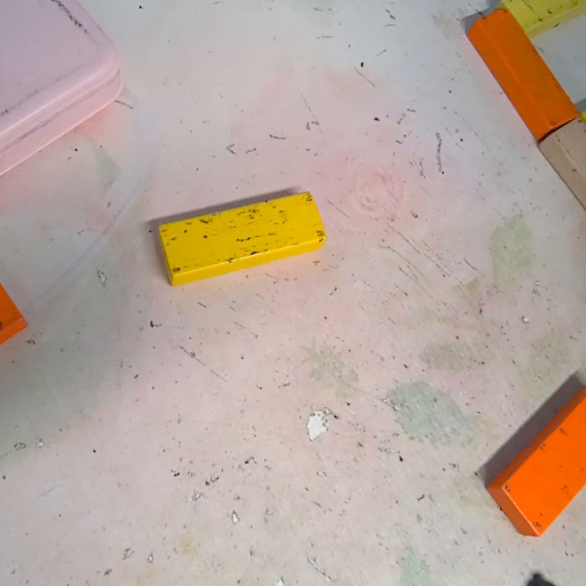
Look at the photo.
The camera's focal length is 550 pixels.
<question>Checking: how far is the rearmost orange block @ (499, 39) from my camera right now? (Unit: cm)</question>
<answer>36.9</answer>
<question>The yellow-green block @ (243, 237) less wide than 6.8 centimetres? Yes or no?</question>
<answer>yes</answer>
<question>Roughly how long would you say the yellow-green block @ (243, 237) is? (Unit: cm)</question>
<answer>8.8</answer>
<question>Tell me the distance between the rearmost orange block @ (499, 39) and the yellow-green block @ (243, 237). (Unit: cm)</question>
<answer>22.7</answer>
